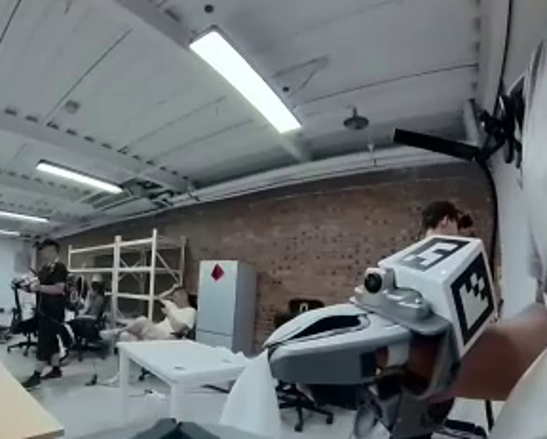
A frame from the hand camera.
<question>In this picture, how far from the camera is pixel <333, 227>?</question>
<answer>3.5 m</answer>
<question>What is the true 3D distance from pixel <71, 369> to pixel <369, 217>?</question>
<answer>4.2 m</answer>
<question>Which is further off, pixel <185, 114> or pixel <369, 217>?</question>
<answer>pixel <369, 217></answer>
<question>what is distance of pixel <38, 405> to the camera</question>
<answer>0.6 m</answer>
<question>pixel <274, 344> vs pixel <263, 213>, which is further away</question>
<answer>pixel <263, 213></answer>
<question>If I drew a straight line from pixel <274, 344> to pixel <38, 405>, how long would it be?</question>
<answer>0.9 m</answer>
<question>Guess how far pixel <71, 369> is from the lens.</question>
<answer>2.7 m</answer>
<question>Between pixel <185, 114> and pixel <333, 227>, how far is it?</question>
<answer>2.1 m</answer>
